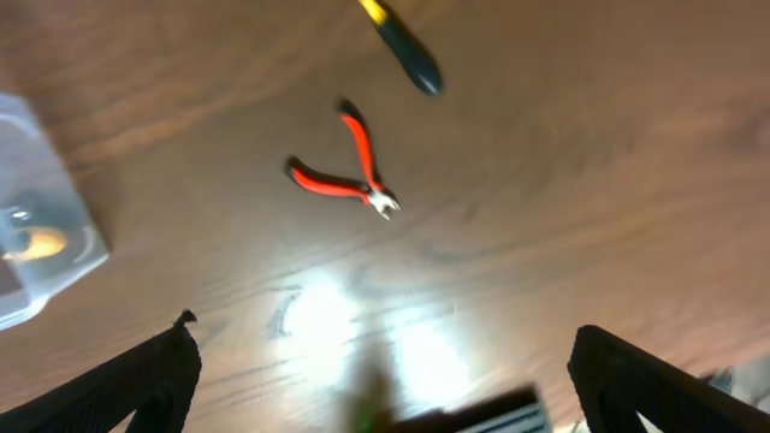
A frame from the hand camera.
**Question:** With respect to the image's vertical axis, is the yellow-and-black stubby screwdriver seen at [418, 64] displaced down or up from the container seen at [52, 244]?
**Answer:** up

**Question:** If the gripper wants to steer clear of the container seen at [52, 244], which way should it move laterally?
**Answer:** right

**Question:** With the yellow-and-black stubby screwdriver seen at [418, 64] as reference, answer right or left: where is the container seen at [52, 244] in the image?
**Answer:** left

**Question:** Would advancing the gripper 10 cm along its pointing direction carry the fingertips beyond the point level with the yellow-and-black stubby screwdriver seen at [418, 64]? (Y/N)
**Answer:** N

